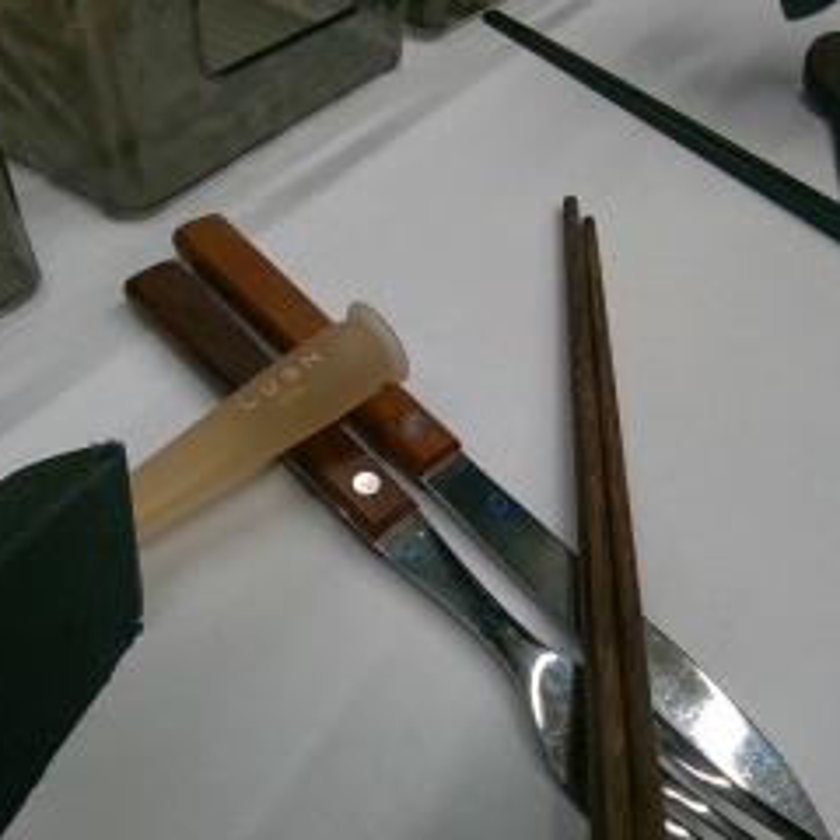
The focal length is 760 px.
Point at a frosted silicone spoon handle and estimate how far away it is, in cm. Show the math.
Location: (337, 369)
Edges: (238, 390), (277, 452)
Size in pixels = √((277 − 238)² + (452 − 390)²) = 73 px
Actual size ≈ 1.5 cm
Depth = focal length × actual size / size in pixels = 760 × 1.5 / 73 = 15.6 cm
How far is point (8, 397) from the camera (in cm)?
17.6
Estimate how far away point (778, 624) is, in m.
0.162
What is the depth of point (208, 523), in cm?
16.1
